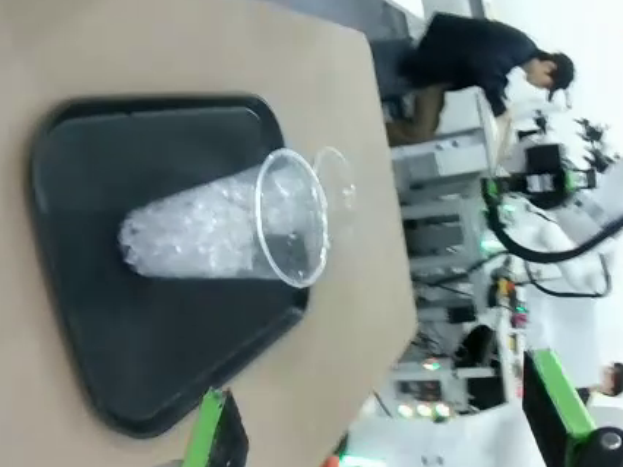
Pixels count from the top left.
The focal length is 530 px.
What's the camera depth reading for pixel (x=383, y=21)?
379.2 centimetres

What's the camera depth reading for pixel (x=92, y=412)?
36.4 centimetres

What's the camera depth reading for pixel (x=224, y=167)?
53.9 centimetres

What's the camera depth reading for pixel (x=282, y=101)?
66.0 centimetres

What's the camera depth reading for pixel (x=516, y=299)?
274.1 centimetres

What's the camera depth reading for pixel (x=155, y=31)?
45.7 centimetres

How far away does pixel (x=48, y=214) sit from the point where this was shot?
34.8 centimetres

